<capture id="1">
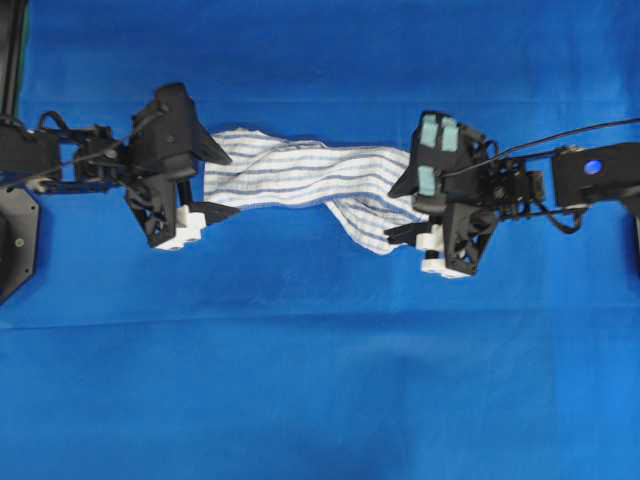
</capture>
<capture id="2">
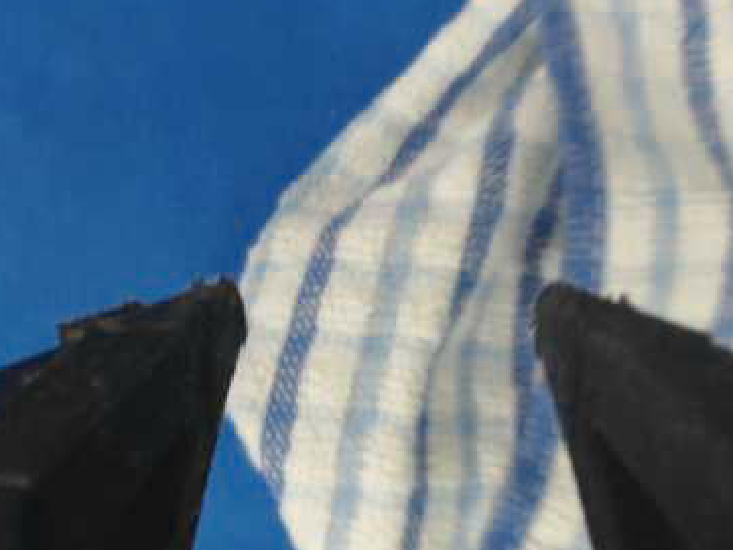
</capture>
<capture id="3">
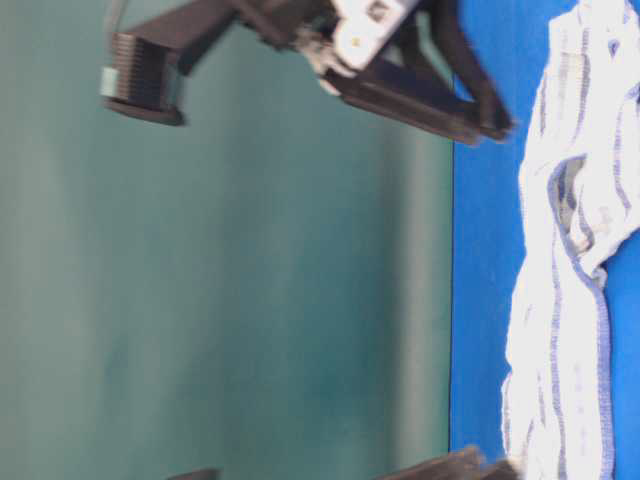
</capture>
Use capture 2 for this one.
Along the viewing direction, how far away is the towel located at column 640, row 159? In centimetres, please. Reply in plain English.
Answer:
Looks like 23.1 cm.
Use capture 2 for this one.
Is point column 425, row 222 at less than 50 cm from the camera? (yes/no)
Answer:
yes
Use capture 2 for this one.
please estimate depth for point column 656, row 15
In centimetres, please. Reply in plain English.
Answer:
About 23.2 cm from the camera.
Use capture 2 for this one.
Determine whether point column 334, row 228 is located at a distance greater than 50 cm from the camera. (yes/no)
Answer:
no
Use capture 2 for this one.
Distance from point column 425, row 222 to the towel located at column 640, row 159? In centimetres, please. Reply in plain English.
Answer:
~4.0 cm
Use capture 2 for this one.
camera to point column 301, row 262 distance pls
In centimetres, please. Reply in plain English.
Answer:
It's 24.1 cm away.
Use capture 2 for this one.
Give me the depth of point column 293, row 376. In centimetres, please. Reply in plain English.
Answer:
It's about 23.6 cm away.
